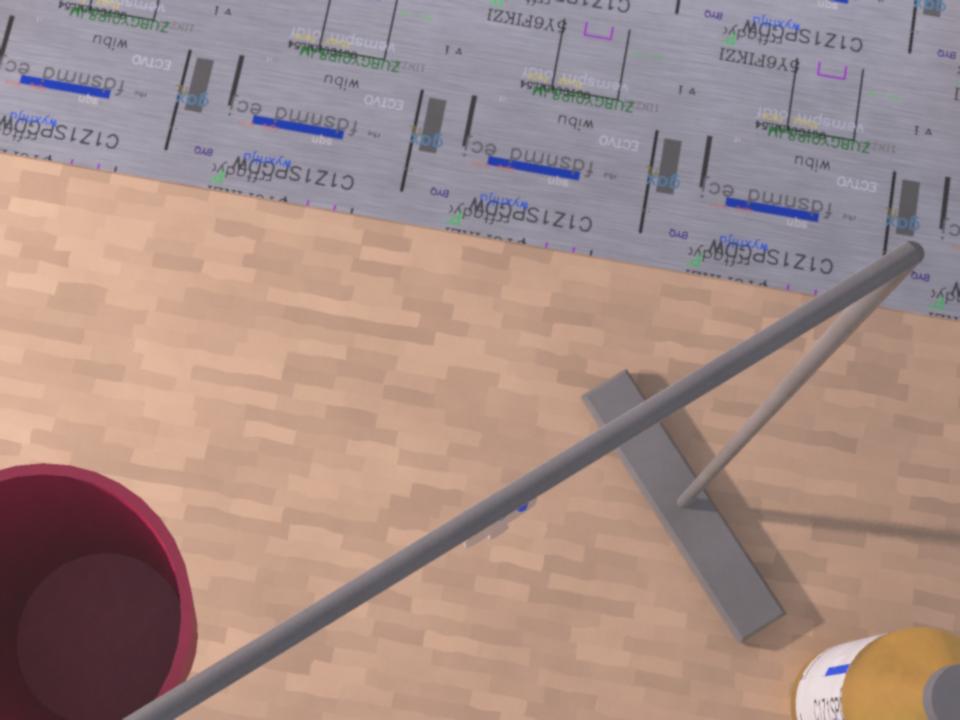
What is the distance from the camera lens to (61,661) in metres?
0.46

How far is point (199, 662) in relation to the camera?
0.83 metres

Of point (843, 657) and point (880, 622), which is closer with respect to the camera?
point (843, 657)

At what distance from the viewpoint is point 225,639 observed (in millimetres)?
829

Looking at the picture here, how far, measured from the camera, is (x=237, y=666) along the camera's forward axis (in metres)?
0.37

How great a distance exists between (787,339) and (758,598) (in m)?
0.46

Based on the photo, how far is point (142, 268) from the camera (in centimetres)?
87.9

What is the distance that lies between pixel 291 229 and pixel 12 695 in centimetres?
47.5

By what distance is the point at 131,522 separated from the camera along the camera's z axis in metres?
0.42

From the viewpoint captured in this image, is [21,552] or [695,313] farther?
[695,313]

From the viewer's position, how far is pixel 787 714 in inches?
32.33

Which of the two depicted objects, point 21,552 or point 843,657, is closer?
point 21,552

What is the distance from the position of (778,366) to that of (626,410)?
9.3cm

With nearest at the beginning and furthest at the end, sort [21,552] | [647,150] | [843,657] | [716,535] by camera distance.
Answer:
[21,552]
[843,657]
[716,535]
[647,150]

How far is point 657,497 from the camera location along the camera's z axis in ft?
2.75

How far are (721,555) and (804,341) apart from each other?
0.14 m

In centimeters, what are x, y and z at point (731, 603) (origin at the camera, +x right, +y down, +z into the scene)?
(13.6, 13.1, 82.3)

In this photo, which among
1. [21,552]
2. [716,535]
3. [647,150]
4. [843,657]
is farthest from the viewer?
[647,150]

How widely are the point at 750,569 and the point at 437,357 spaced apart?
0.21m

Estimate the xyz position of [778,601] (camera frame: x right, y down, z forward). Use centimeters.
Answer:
(16.2, 13.1, 82.5)

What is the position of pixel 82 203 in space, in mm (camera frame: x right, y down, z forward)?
(-231, -91, 888)

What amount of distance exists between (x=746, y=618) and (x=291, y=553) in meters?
0.25

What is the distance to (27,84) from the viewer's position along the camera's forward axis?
1.68m
